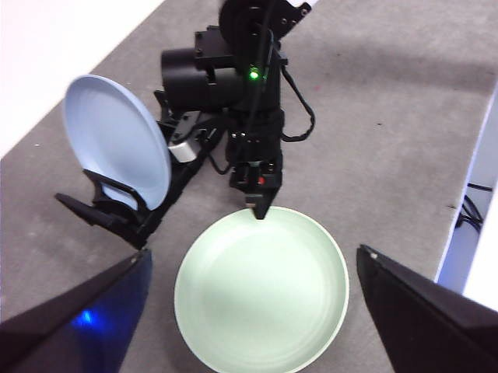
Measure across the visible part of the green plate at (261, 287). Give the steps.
Actual size ≈ 19.4 cm
Edge pixels: (175, 289), (348, 289)
Size in pixels = 348 − 175 = 173 px
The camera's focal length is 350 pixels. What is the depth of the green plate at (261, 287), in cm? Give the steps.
Distance from the camera = focal length × actual size ÷ size in pixels = 350 × 19.4 ÷ 173 = 39.2 cm
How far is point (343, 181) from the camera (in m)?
0.482
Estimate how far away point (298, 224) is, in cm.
43.6
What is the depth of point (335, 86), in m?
0.587
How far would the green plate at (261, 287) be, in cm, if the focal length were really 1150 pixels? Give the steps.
Distance from the camera = focal length × actual size ÷ size in pixels = 1150 × 19.4 ÷ 173 = 129.0 cm
